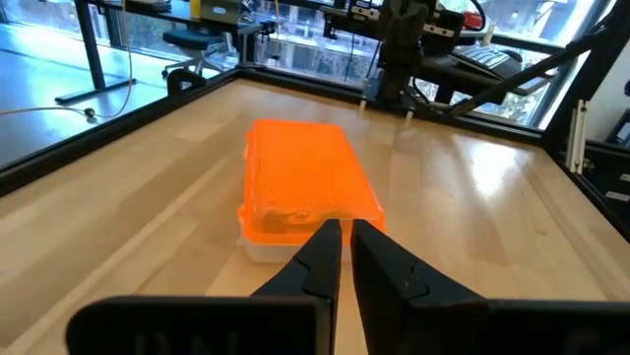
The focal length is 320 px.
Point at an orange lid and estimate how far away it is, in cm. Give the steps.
Pixel: (307, 185)
Edges: (245, 182), (367, 182)
Apparent span = 367 − 245 = 122 px
True span ≈ 12.6 cm
Depth = focal length × true span ÷ apparent span = 320 × 12.6 ÷ 122 = 33.0 cm
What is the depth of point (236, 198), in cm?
37.2
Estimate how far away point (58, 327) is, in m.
0.220
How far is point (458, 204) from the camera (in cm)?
43.6
